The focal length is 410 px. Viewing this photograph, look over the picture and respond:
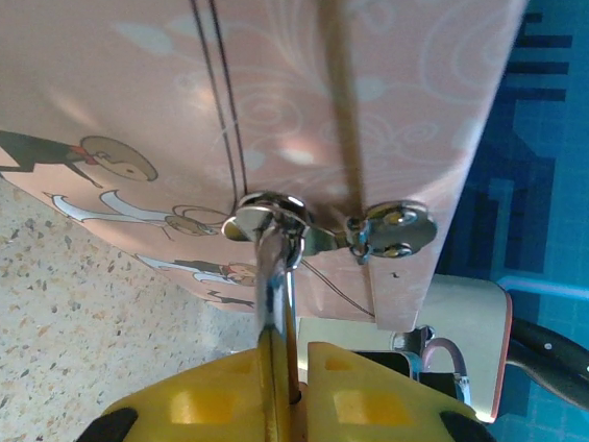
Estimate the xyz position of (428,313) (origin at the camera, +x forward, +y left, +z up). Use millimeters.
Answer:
(407, -133, -91)

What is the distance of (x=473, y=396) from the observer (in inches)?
15.48

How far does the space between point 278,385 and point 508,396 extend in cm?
66.9

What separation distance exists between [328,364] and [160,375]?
0.13 metres

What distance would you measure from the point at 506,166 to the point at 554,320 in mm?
235

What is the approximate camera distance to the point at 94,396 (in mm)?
144

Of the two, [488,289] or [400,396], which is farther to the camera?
[488,289]

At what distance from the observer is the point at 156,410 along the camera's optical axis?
0.207 ft

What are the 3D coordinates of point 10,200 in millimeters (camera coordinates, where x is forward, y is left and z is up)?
(103, 74, 5)

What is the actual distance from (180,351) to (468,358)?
303 mm

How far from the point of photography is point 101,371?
0.480 ft

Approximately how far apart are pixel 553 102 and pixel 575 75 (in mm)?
51

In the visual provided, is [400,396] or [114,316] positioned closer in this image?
[400,396]

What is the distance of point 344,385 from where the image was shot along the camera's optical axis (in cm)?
7.1

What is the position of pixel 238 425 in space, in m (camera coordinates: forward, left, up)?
(0.059, 0.008, -0.030)

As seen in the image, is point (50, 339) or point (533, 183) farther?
point (533, 183)

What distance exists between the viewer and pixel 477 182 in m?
0.64

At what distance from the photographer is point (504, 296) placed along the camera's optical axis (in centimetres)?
40.1

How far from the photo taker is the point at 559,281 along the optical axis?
59.3 centimetres

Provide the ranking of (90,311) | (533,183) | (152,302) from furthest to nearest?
1. (533,183)
2. (152,302)
3. (90,311)

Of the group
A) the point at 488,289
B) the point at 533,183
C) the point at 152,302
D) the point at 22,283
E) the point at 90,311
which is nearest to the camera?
the point at 22,283

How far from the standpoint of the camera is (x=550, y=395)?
1.933 ft

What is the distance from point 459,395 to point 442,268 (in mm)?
464
